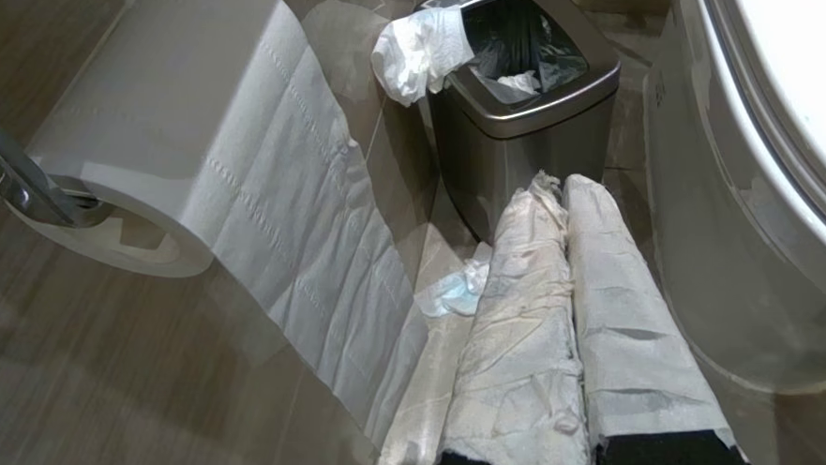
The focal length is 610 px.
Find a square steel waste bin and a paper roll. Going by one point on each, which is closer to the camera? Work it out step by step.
Square steel waste bin: pixel (505, 140), depth ≈ 64.3 cm
Paper roll: pixel (193, 128), depth ≈ 18.5 cm
Compare the depths: 18.5 < 64.3
Answer: paper roll
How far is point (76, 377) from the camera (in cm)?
25.6
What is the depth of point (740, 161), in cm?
44.6
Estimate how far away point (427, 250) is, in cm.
87.5
